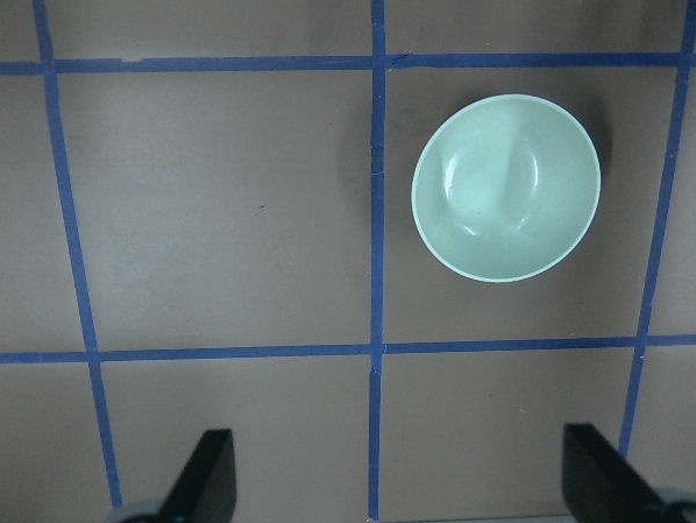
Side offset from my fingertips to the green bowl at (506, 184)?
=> 10.9cm right.
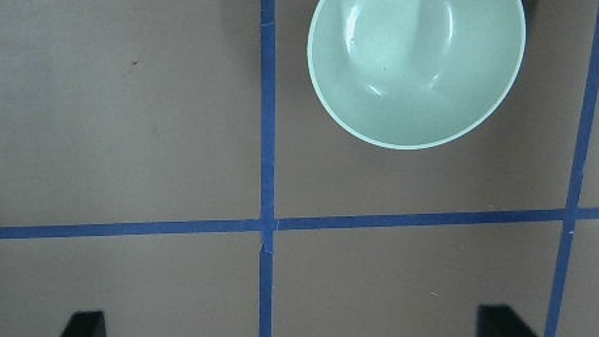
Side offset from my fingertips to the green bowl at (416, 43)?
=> 10.8cm right.
